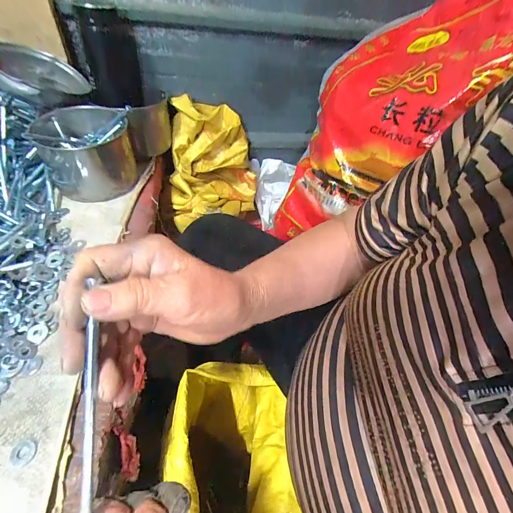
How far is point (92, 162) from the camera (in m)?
0.436
